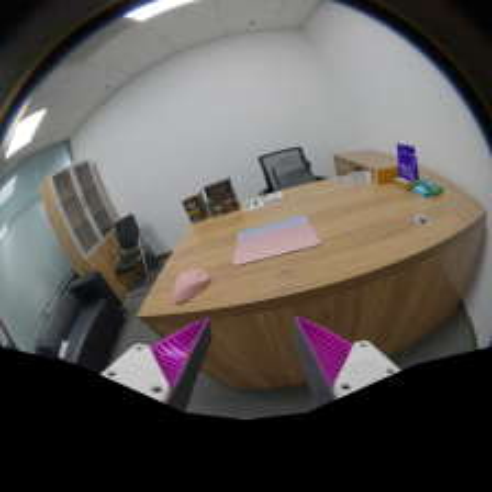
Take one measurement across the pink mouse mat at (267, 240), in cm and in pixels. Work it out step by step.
Physical size ≈ 25.7 cm
Opposite edges: (236, 248), (313, 229)
Size in pixels = √((313 - 236)² + (248 - 229)²) = 79 px
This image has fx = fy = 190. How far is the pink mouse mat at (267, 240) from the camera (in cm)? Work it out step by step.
Depth = focal length × physical size / size in pixels = 190 × 25.7 / 79 = 61.8 cm
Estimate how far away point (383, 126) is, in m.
1.531
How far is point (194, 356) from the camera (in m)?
0.103
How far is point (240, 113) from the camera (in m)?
1.694
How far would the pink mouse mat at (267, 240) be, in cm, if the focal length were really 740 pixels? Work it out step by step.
Depth = focal length × physical size / size in pixels = 740 × 25.7 / 79 = 240.7 cm
